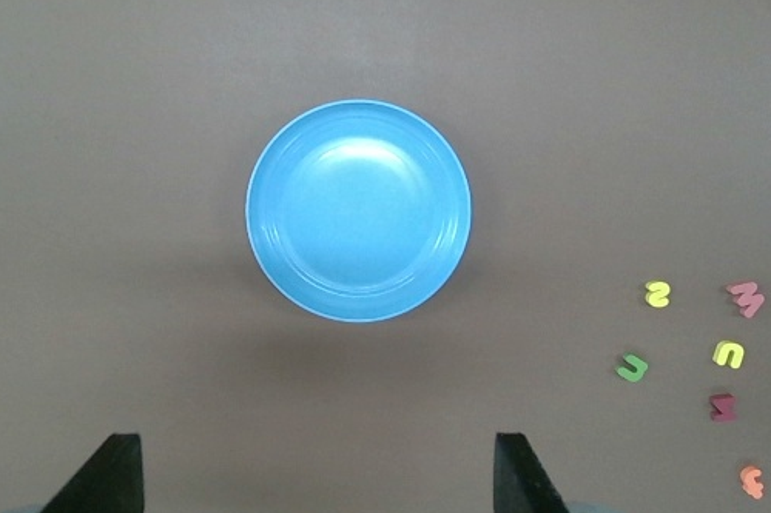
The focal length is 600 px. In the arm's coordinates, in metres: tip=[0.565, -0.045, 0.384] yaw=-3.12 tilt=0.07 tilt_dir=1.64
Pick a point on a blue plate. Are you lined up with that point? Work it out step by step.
Blue plate: at (358, 194)
Going straight down, the gripper lands at: (345, 222)
Gap right in the picture ~ 0.013 m
Gap up in the picture ~ 0.025 m
Picture right, in the arm's axes = (cos(yaw), sin(yaw)) = (cos(-3.12), sin(-3.12)) = (-1.000, -0.022)
Picture up, in the arm's axes = (-sin(yaw), cos(yaw)) = (0.022, -1.000)
Move = gap right * picture right + gap up * picture up = 0.013 * (-1.000, -0.022) + 0.025 * (0.022, -1.000) = (-0.012, -0.025) m
Target = tip + move = (0.565, -0.045) + (-0.012, -0.025) = (0.553, -0.070) m
Distance to move = sqrt((-0.012)**2 + (-0.025)**2) = 0.028 m
Lined up (within 0.02 m)? 0.028 >= 0.02, so no
